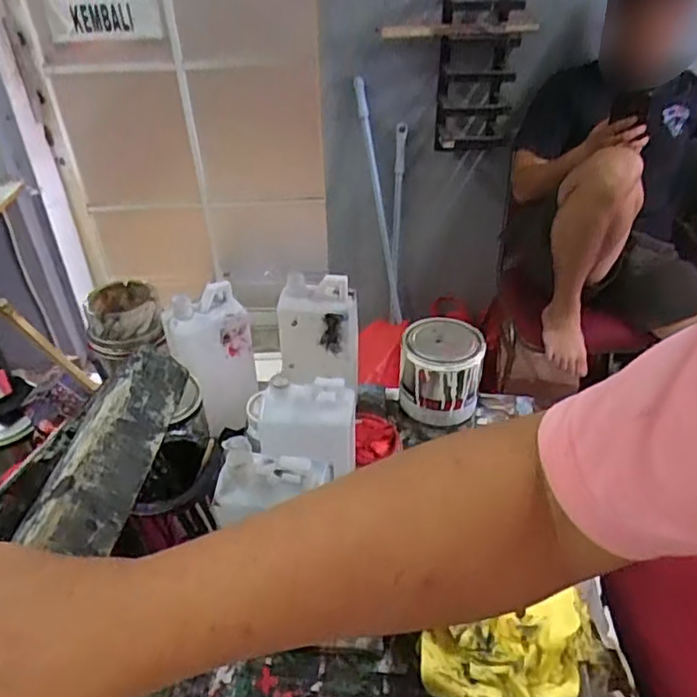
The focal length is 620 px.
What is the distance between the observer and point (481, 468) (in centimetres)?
30.8

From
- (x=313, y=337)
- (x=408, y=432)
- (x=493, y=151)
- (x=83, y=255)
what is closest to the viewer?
(x=313, y=337)

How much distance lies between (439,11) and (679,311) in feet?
4.066

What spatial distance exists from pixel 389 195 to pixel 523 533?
2.023 m

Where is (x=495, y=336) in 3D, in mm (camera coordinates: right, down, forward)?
(510, -42, 2139)

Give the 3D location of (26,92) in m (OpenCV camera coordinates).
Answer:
(-1.135, -0.903, 2.167)

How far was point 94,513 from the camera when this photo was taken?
0.993ft

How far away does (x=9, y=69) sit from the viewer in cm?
209.2

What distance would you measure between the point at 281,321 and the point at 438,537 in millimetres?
537

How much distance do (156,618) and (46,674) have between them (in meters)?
0.039

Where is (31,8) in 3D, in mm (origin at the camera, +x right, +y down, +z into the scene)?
(-1103, -1184, 2141)

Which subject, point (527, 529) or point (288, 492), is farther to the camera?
point (288, 492)

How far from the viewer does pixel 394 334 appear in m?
1.826

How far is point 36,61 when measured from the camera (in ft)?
7.226

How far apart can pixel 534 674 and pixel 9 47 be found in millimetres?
2388

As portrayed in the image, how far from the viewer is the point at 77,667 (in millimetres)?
218

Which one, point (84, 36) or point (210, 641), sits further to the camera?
point (84, 36)

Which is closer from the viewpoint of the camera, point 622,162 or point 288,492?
point 288,492

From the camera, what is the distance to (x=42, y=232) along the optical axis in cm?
222.0

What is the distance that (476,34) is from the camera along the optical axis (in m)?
2.102

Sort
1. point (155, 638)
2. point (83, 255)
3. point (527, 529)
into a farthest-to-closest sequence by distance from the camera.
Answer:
point (83, 255)
point (527, 529)
point (155, 638)

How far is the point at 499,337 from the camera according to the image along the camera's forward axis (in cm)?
209.6

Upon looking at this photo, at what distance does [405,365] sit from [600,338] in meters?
1.136
